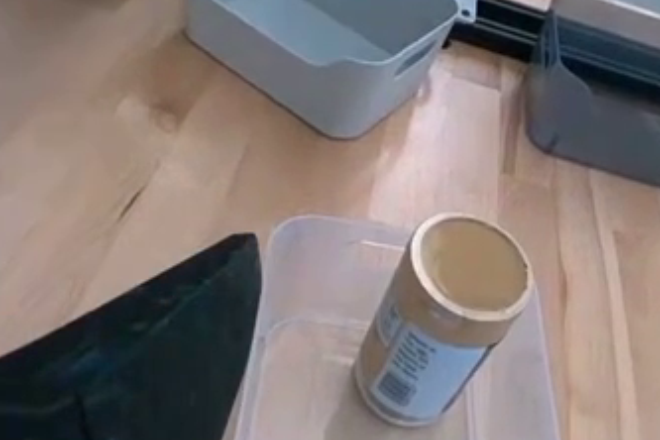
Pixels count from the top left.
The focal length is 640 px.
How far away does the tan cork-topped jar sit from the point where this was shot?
~10.7 in
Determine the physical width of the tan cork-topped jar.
~2.1 in
